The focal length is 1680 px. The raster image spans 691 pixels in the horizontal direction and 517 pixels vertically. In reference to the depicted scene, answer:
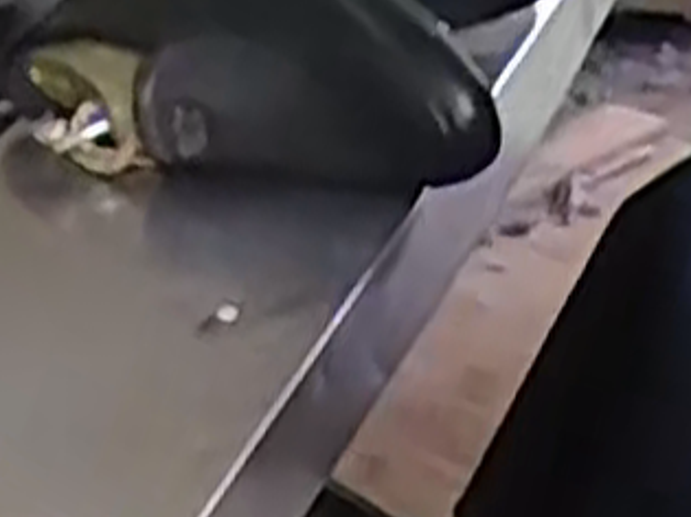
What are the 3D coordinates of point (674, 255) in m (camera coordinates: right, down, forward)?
(0.183, -0.002, 0.953)

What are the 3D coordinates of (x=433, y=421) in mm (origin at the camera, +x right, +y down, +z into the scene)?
(77, 145, 1493)

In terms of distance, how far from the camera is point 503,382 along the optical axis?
151.9 centimetres

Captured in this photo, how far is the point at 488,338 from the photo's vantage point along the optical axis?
158.6 cm

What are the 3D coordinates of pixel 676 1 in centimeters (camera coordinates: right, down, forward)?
(42.7, -33.3, 222.2)

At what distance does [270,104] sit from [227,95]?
0.073 ft

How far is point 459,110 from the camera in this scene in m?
0.693

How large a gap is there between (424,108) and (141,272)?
0.138m

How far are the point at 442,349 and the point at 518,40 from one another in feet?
2.201

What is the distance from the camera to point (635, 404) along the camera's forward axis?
3.245ft

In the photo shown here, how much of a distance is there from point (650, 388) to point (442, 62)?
339 millimetres

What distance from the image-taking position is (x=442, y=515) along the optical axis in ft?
4.579

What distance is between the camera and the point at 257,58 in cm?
73.1

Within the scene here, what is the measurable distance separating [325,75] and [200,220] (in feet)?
0.282

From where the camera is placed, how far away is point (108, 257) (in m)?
0.728

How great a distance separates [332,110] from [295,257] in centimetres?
6.6

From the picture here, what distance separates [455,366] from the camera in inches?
61.18

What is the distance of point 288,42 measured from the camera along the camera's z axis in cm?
72.5
